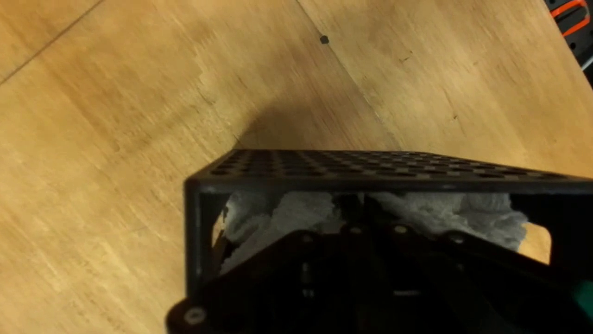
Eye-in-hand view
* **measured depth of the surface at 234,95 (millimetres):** 225
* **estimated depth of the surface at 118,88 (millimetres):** 216
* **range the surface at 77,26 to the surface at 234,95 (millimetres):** 103
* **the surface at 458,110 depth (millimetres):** 244
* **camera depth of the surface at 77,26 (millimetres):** 209
